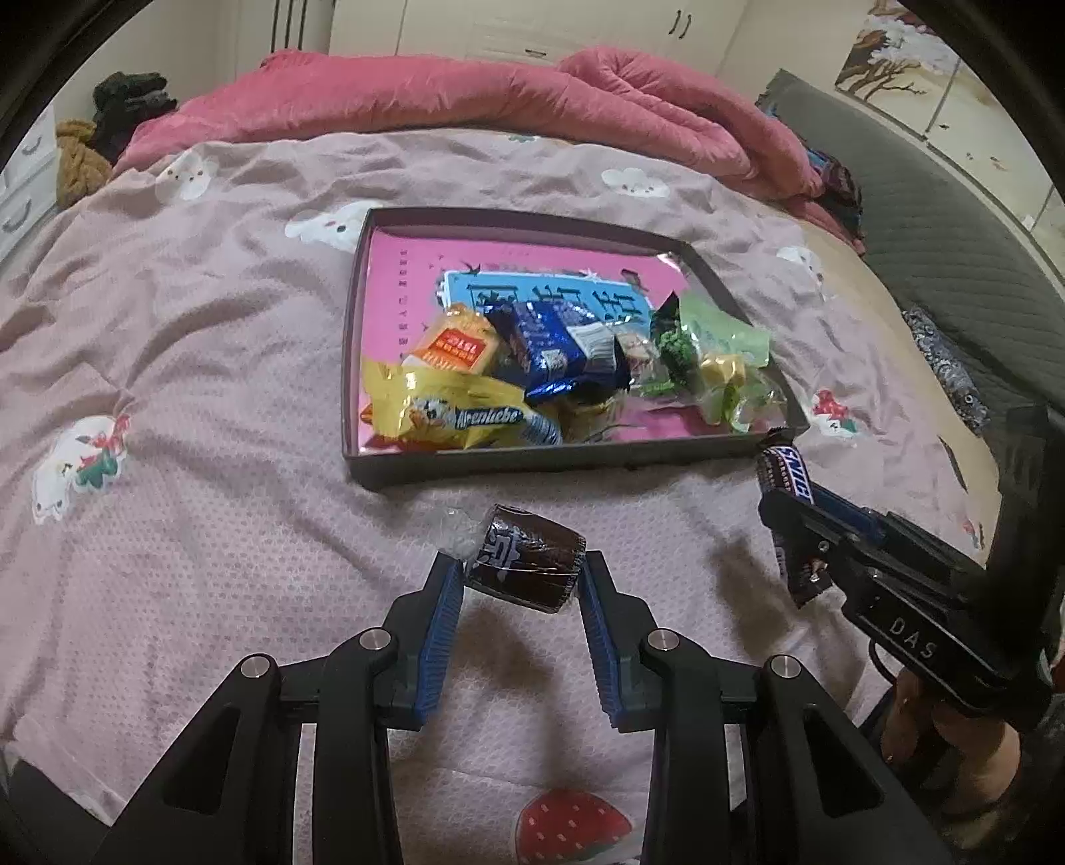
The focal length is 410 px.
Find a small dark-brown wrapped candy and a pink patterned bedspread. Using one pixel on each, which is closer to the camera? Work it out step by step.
Small dark-brown wrapped candy: pixel (525, 566), depth ≈ 10.8 cm
Pink patterned bedspread: pixel (199, 398), depth ≈ 17.9 cm
Comparison: 10.8 < 17.9
Closer to the camera: small dark-brown wrapped candy
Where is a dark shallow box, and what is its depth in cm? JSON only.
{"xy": [572, 458], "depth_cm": 19.8}
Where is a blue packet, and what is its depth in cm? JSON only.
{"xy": [552, 346], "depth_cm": 19.4}
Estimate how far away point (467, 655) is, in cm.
15.7
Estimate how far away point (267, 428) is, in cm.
17.9
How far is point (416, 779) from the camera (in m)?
0.123
